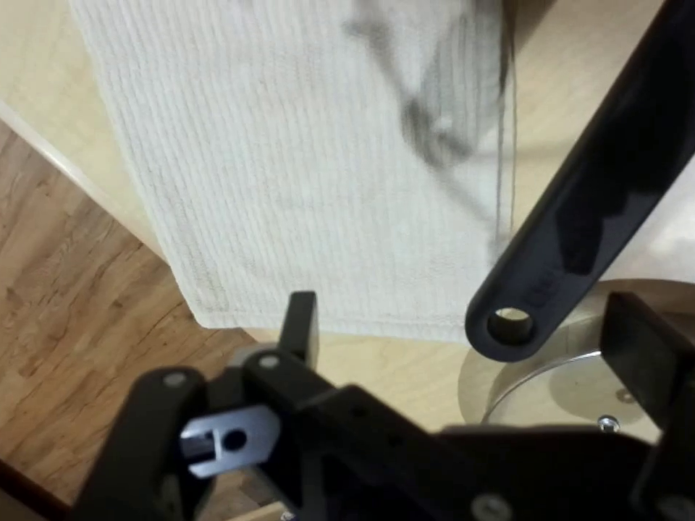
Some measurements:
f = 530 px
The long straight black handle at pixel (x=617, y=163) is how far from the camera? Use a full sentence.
The long straight black handle at pixel (x=617, y=163) has a depth from the camera of 167 millimeters.
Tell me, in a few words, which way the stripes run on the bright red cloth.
The cloth is white, not red.
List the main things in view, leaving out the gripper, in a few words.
White cloth, black handle, round metal lid or pan, light wood tabletop, wood floor.
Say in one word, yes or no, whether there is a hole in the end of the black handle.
Yes
